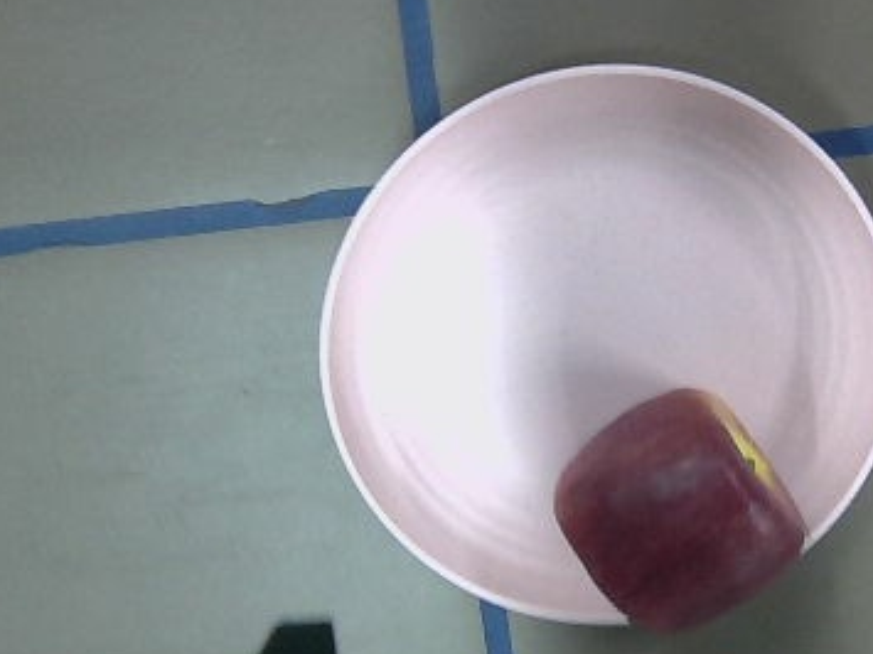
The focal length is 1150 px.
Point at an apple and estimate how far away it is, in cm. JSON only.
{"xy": [677, 510], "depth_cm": 35.2}
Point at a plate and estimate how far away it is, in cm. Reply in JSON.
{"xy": [527, 325], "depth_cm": 40.9}
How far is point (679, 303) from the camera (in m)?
0.409
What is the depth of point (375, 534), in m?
0.433
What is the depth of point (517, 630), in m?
0.446
